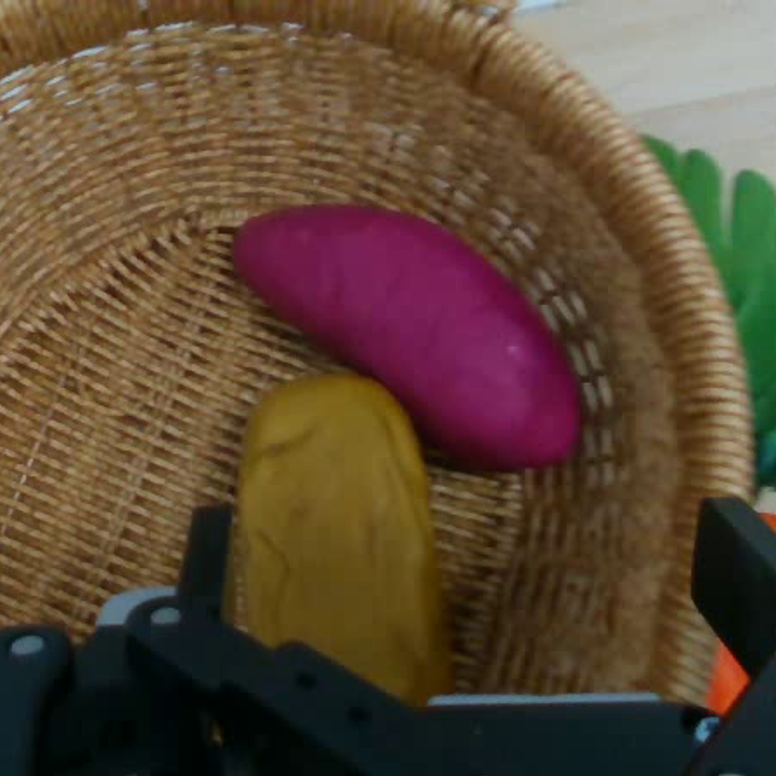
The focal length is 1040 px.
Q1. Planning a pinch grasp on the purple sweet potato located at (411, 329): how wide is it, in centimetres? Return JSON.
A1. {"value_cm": 4.2}

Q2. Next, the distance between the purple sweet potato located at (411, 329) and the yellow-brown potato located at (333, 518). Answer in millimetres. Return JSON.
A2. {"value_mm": 53}

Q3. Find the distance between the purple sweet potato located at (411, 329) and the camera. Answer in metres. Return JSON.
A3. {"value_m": 0.263}

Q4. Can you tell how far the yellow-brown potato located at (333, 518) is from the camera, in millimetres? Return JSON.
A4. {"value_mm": 244}

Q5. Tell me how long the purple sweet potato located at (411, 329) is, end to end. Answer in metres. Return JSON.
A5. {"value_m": 0.104}

